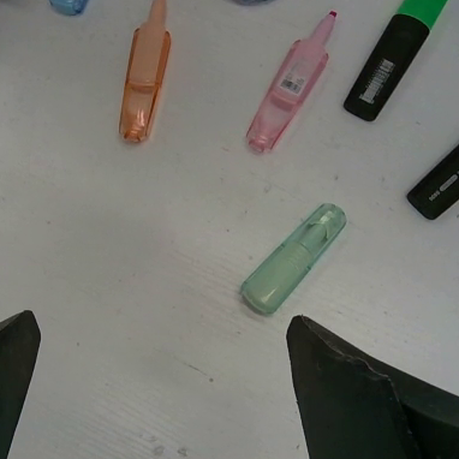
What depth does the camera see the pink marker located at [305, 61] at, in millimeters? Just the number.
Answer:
319
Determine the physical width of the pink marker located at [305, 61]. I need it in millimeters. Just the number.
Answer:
25
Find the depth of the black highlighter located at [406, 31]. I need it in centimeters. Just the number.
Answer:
31
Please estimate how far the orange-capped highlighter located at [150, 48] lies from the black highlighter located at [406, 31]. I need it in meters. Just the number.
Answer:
0.17
